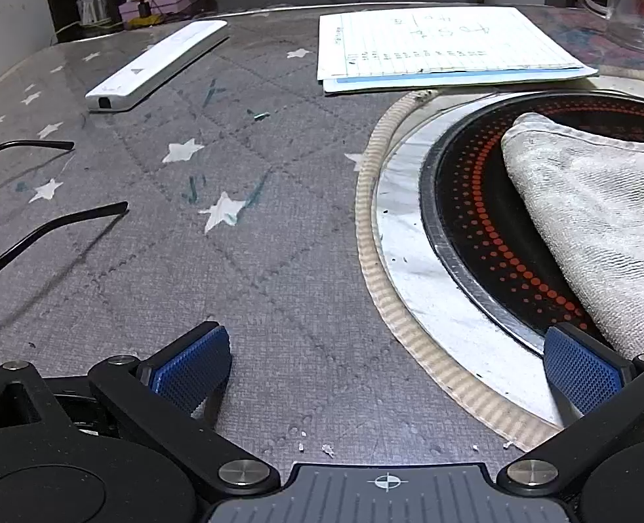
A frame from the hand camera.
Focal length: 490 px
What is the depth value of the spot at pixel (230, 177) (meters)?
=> 0.233 meters.
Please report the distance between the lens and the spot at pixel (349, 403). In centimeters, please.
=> 14.0 centimeters.
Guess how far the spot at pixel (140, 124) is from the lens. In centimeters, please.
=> 29.0 centimeters.
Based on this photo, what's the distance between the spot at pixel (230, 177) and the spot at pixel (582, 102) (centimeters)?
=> 21.5 centimeters.
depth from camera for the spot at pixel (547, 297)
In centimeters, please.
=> 16.2 centimeters.
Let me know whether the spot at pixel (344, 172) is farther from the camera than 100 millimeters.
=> Yes.
